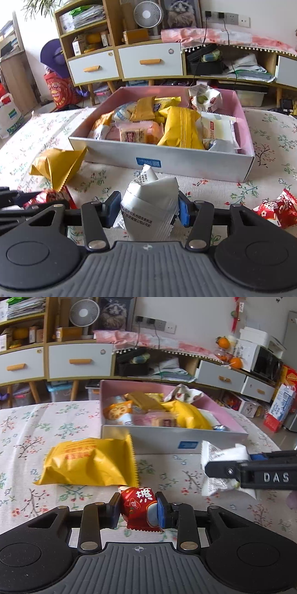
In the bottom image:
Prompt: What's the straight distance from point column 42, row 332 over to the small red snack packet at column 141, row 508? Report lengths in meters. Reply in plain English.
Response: About 1.111m.

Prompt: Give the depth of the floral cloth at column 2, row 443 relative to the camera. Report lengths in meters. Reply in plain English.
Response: Approximately 0.203m.

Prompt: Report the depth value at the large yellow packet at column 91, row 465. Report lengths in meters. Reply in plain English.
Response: I'd say 0.159m.

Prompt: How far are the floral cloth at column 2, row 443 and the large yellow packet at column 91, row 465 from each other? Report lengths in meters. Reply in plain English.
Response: Estimated: 0.188m.

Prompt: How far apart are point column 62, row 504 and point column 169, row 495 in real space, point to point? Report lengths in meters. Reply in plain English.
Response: Somewhere around 0.120m.

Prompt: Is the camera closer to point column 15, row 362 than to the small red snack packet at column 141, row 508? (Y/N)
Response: N

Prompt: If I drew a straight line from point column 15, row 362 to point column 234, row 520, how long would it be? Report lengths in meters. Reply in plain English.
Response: Roughly 1.090m in a straight line.

